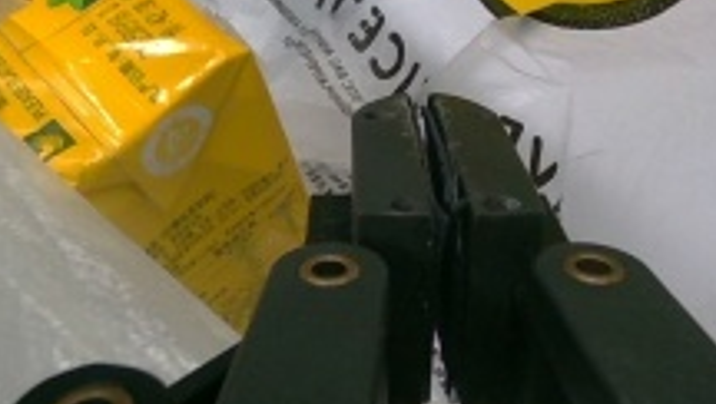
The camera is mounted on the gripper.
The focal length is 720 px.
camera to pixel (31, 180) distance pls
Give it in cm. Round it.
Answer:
Around 11 cm
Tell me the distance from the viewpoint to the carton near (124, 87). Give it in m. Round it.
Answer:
Around 0.12 m
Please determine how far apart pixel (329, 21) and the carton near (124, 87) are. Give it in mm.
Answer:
Around 153 mm
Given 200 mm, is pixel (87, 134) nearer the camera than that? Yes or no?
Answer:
Yes
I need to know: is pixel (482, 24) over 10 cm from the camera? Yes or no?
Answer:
Yes
